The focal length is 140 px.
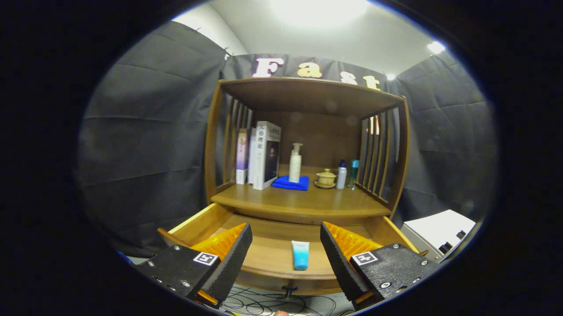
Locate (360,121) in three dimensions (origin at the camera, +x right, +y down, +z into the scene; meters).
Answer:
(0.378, -0.244, 0.622)

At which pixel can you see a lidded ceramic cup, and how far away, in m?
[326, 178], 0.555 m

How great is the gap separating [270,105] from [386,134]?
0.467 metres

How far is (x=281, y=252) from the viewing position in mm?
304

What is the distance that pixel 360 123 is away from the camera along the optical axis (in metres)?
0.627

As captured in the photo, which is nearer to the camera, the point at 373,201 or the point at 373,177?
the point at 373,201

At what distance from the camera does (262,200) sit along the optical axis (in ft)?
1.342

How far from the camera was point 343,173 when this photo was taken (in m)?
0.546

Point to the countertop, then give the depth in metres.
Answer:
[299,202], 0.417 metres

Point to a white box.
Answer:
(440,232)

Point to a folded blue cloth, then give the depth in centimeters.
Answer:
(286, 184), 54.5 centimeters

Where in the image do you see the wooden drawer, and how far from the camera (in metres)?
(198, 221), 0.288 metres

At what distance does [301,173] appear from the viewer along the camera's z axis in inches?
27.37

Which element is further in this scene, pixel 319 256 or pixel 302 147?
pixel 302 147

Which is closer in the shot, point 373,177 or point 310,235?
point 310,235

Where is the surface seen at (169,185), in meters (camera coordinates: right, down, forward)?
(-0.785, 0.172, 0.732)

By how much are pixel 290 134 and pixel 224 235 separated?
2.038ft

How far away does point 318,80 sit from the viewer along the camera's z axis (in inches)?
11.95

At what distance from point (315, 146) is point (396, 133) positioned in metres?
0.956

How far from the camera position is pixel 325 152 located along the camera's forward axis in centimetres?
67.2

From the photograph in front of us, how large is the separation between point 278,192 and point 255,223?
0.148 meters

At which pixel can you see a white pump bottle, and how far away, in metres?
[295,163], 0.579 metres

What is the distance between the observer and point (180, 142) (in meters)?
0.792
